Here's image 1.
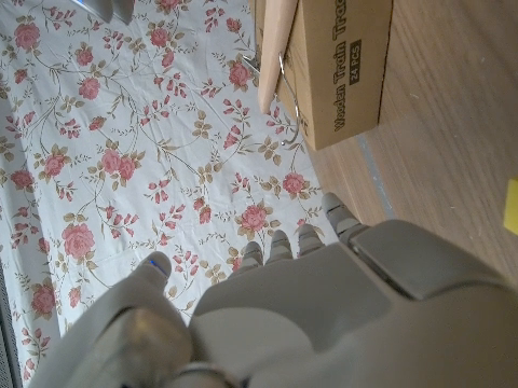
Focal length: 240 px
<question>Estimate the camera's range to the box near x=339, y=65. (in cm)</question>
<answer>Roughly 20.2 cm</answer>
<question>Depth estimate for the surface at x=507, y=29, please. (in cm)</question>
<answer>Roughly 12.5 cm</answer>
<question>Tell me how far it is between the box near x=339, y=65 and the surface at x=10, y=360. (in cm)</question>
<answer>Roughly 176.0 cm</answer>
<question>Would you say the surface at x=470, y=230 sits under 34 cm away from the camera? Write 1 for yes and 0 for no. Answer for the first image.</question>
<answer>1</answer>
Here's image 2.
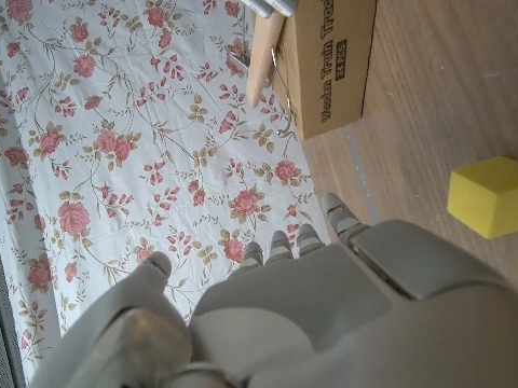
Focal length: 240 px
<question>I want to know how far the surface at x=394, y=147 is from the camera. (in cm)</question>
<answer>Roughly 23.1 cm</answer>
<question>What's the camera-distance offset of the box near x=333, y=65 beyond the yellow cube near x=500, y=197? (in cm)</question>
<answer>Roughly 10.4 cm</answer>
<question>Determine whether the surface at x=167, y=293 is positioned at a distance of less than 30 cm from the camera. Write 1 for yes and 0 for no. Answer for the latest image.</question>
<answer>0</answer>
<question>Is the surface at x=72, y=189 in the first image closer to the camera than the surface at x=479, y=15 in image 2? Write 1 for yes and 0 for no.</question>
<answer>0</answer>
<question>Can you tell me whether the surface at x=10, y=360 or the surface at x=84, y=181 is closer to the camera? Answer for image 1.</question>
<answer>The surface at x=84, y=181</answer>
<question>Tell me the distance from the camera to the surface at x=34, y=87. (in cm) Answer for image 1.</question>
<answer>Roughly 64.1 cm</answer>
